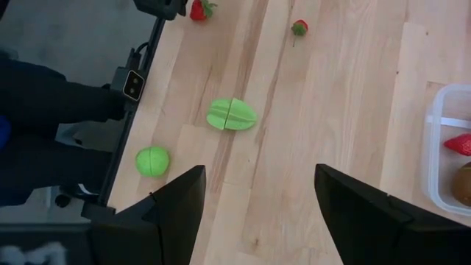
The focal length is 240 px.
Imagine wiping the image blank with a sideways stroke beginning at the left border. Does the strawberry at (x=458, y=143) vanish ahead of the centre point? Format: JSON

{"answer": "no"}

Does the right side of the frame lie nearer to the brown oval fruit at (x=461, y=179) than the left side does? Format: JSON

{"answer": "yes"}

